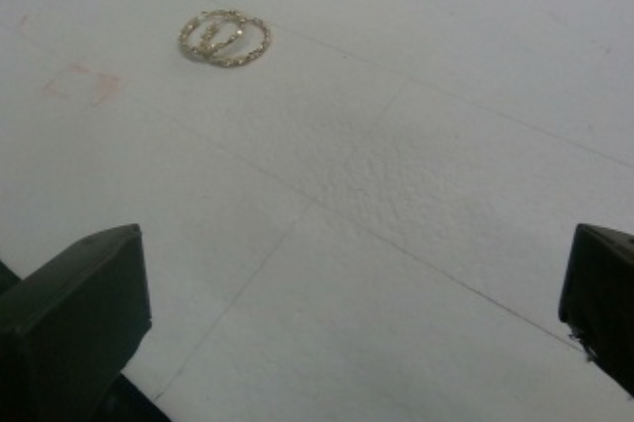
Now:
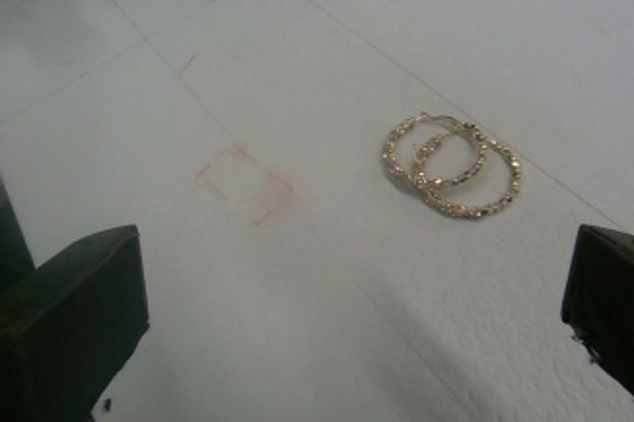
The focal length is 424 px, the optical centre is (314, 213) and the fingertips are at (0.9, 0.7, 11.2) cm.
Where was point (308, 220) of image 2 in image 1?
[131, 94]
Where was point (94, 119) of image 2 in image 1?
out of view
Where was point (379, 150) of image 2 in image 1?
[176, 42]
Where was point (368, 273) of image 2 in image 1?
[177, 112]
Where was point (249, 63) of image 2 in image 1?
[72, 11]
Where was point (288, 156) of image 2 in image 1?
[112, 61]
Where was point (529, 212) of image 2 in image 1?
[278, 52]
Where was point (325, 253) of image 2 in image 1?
[146, 109]
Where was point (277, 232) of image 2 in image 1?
[110, 107]
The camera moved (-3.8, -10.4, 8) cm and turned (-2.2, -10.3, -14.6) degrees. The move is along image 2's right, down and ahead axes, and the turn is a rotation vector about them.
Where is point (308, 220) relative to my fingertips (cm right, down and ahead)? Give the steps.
Match in image 1: (131, 94)
Lens distortion: small
Corrected for the turn = (131, 94) rotated by (2.2, 10.3, 14.6) degrees = (249, 52)
Shift in y = 52 − 220 = -168 px
Pixels from centre = 52 − 213 = -161 px
Depth = (focal length × move down − pixels from centre × move ahead) / shift = (424 × (-10.4) − (-161) × 8) / (-168) = (-4409.6 − (-1288)) / (-168) = -3121.6 / (-168) = 18.6 cm
Right of the camera = (x − centre x) × depth / focal length = (308 − 314) × 18.6 / 424 = -0.3 cm
Down from the camera = (y − centre y) × depth / focal length = (220 − 213) × 18.6 / 424 = 0.3 cm
Offset = (right, down, depth) − fingertips = (-0.3, 0.3, 18.6) − (0.9, 0.7, 11.2) = (-1.2, -0.4, 7.4) cm
Is that point where the fingertips would close? no
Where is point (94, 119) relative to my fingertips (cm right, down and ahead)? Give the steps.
Match in image 1: out of view, so can't triangulate
Estimated depth ≈ 23.3 cm
Right of the camera = (x − centre x) × depth / focal length = (94 − 314) × 23.3 / 424 = -12.1 cm
Down from the camera = (y − centre y) × depth / focal length = (119 − 213) × 23.3 / 424 = -5.2 cm
Offset = (right, down, depth) − fingertips = (-12.1, -5.2, 23.3) − (0.9, 0.7, 11.2) = (-13.0, -5.9, 12.1) cm
Is that point where the fingertips would close? no
